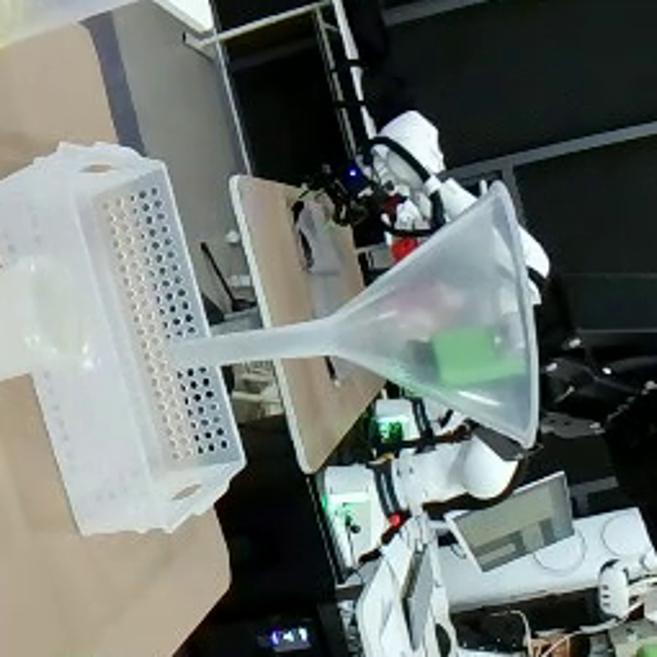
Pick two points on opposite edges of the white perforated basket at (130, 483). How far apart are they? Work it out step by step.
Physical size ≈ 28.8 cm
Opposite edges: (64, 145), (170, 530)
Size in the image = √((170 - 64)² + (530 - 145)²) = 399 px
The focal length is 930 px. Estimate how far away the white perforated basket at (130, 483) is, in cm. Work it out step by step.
Distance from the camera = focal length · physical size / size in the image = 930 · 28.8 / 399 = 67.1 cm
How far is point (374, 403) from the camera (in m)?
2.609
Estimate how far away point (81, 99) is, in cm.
83.2
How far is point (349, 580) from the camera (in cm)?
197.7
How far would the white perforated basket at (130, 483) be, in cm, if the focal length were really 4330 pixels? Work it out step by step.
Distance from the camera = focal length · physical size / size in the image = 4330 · 28.8 / 399 = 312.5 cm
